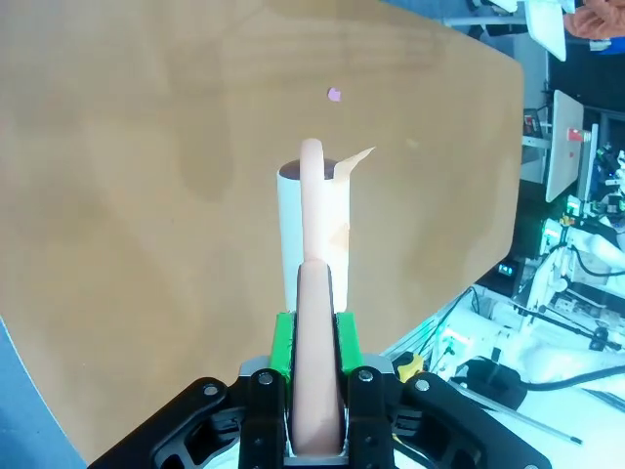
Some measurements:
Estimate the camera's range to the surface at column 382, row 265.
21.9 inches
Is distance camera to the surface at column 81, row 14 smaller than 4 inches? Reply YES or NO.
NO
The surface at column 572, row 200 vs the surface at column 409, row 348: how much deeper into the scene is the first?
47.7 inches
At what distance from the camera does the surface at column 40, row 293 appear?
9.6 inches
